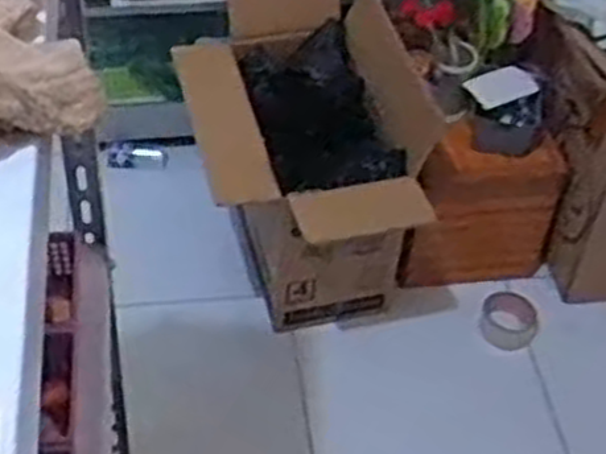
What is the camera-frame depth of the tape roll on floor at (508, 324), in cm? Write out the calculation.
Edges: (478, 321), (538, 321)
Physical size across the line of sight ≈ 10.4 cm
Size in pixels = 538 - 478 = 60 px
Focal length ≈ 1010 px
Depth = focal length * physical size / size in pixels = 1010 * 10.4 / 60 = 175.1 cm
